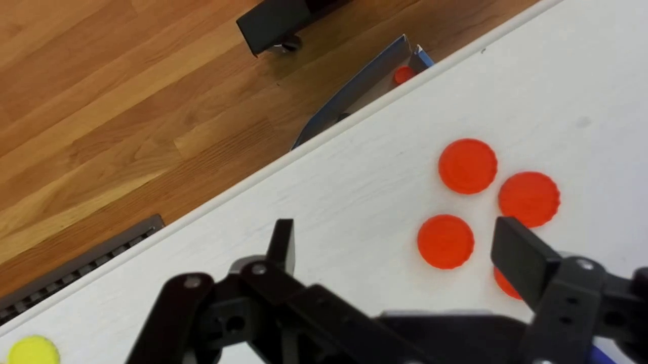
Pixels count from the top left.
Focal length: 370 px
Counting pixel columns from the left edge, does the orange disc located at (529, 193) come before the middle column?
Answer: No.
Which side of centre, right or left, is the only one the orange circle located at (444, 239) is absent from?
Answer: Left.
